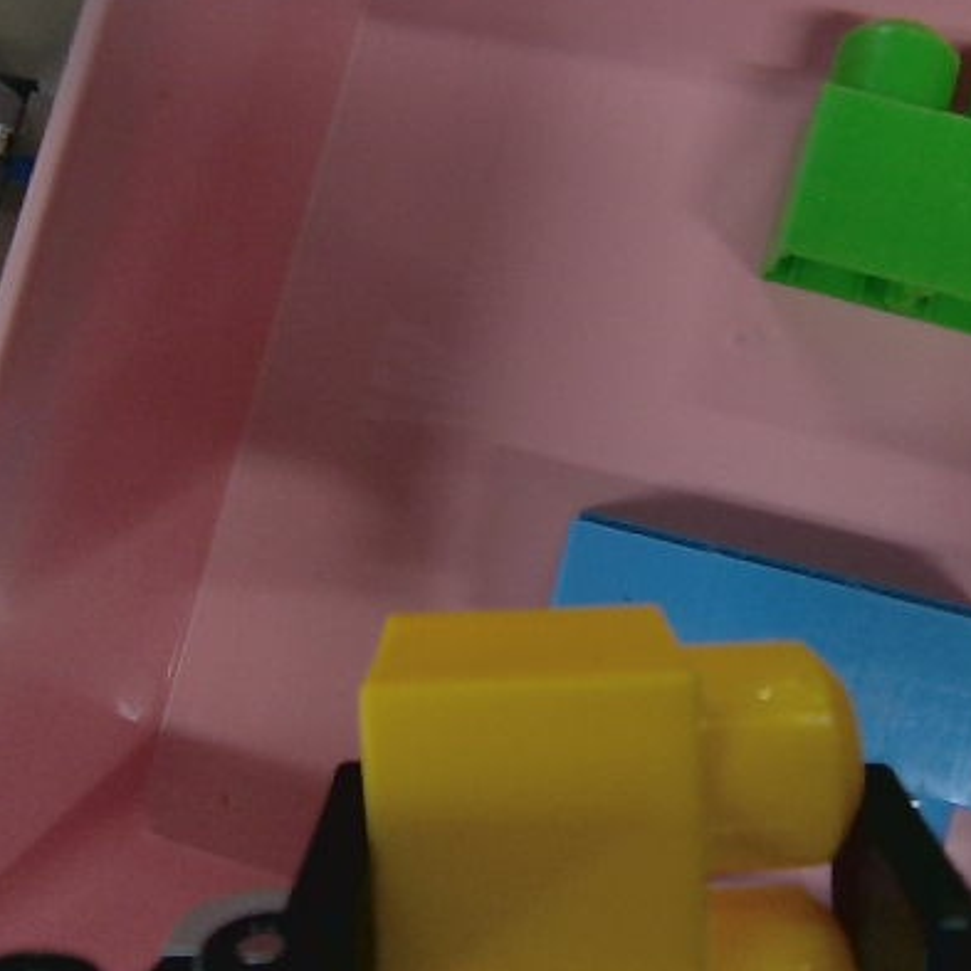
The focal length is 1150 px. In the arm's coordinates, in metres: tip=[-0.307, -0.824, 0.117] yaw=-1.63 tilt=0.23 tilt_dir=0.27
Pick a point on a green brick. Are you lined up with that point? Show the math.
Green brick: at (942, 216)
Spot straight below the gripper: (624, 815)
Gap right in the picture ≈ 0.067 m
Gap up in the picture ≈ 0.103 m
Picture right, in the arm's axes = (cos(yaw), sin(yaw)) = (cos(-1.63), sin(-1.63)) = (-0.059, -0.998)
Picture up, in the arm's axes = (-sin(yaw), cos(yaw)) = (0.998, -0.059)
Move = gap right · picture right + gap up · picture up = 0.067 · (-0.059, -0.998) + 0.103 · (0.998, -0.059) = (0.099, -0.073) m
New position = tip + move = (-0.307, -0.824) + (0.099, -0.073) = (-0.208, -0.897) m
Length of the move = √(0.099² + (-0.073)²) = 0.123 m
Lined up (within 0.02 m)? 0.123 ≥ 0.02, so no
